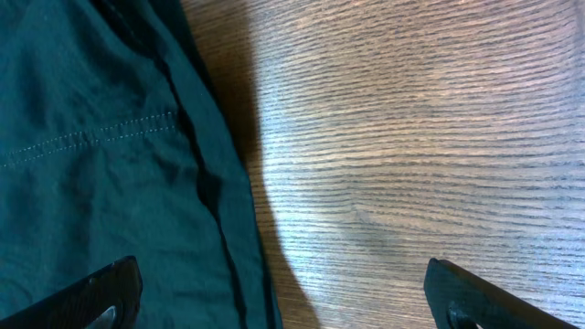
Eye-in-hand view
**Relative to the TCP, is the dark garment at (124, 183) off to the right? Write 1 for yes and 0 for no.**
0

